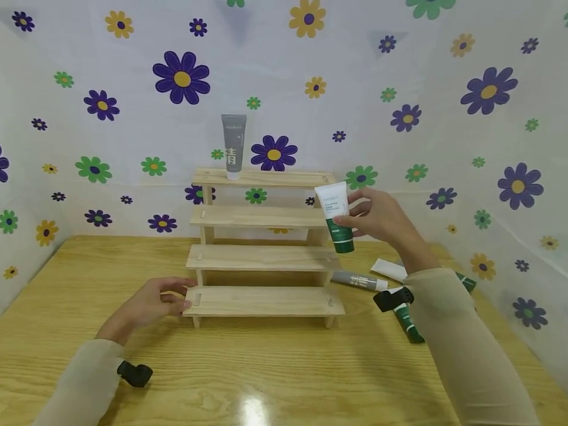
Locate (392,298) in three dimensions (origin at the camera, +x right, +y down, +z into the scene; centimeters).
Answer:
(15.4, 13.6, 42.5)

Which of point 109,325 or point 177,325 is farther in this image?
point 177,325

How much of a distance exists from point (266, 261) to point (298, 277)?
0.106m

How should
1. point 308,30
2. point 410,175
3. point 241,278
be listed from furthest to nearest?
point 410,175
point 241,278
point 308,30

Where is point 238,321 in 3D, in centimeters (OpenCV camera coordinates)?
(-8.8, 23.2, 55.7)

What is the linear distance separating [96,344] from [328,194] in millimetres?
425

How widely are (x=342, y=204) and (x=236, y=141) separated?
0.762 feet

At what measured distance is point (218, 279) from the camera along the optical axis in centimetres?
61.9

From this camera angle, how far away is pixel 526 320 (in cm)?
57.7

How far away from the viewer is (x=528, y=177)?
55.8 cm

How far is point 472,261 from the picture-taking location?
2.346 ft

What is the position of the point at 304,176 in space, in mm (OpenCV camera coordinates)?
(43, -86, 616)

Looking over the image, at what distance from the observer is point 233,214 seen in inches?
23.63

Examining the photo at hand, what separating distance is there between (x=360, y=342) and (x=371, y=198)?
30.0 cm

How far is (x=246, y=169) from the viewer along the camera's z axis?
628 millimetres

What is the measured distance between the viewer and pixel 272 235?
0.769 m

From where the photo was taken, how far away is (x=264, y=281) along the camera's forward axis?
24.10 inches

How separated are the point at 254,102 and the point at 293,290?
0.414 metres

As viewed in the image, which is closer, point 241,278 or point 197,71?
point 197,71

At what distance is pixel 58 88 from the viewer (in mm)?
495

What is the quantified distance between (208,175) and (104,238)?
1.215 ft

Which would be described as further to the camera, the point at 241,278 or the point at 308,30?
the point at 241,278

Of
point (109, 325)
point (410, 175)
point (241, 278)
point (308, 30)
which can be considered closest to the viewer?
point (109, 325)
